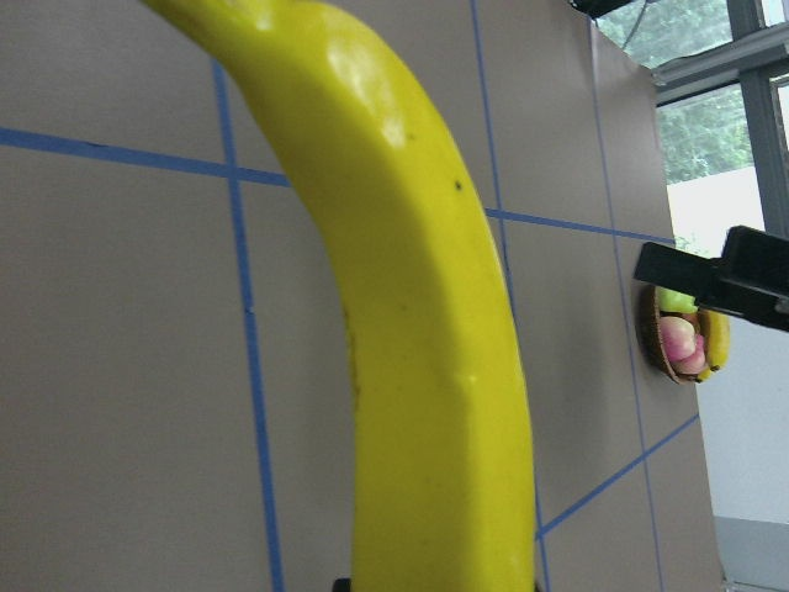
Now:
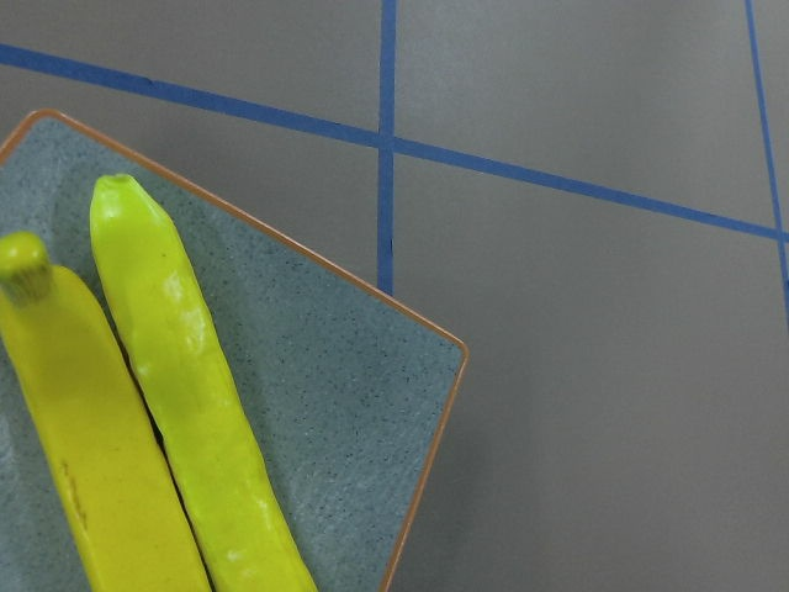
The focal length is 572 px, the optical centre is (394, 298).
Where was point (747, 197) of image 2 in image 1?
[176, 124]
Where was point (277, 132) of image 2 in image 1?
out of view
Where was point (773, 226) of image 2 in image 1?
[223, 161]
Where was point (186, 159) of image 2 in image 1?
out of view
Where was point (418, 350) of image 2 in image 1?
out of view
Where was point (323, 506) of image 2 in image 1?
out of view
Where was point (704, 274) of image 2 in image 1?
[77, 229]
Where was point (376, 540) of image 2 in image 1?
out of view
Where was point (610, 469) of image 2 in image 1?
out of view
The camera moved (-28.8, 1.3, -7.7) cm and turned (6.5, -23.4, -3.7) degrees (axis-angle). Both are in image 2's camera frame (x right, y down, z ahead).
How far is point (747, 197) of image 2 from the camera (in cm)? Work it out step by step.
Same point in image 1: (176, 124)
Lens distortion: small
With the camera's turn undone = (176, 124) rotated by (-6.5, 23.4, 3.7) degrees = (430, 197)
Parallax in x = 430 - 747 = -317 px
Pixels from centre = 430 - 394 = 36 px
Depth = (focal length * move right - pixels from centre * move ahead) / parallax = (572 * (-28.8) - 36 * (-7.7)) / (-317) = (-16473.6 - (-277.2)) / (-317) = -16196.4 / (-317) = 51.1 cm
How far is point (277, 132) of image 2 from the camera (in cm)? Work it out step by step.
Same point in image 1: out of view, so can't triangulate
Depth by eye ≈ 31.9 cm
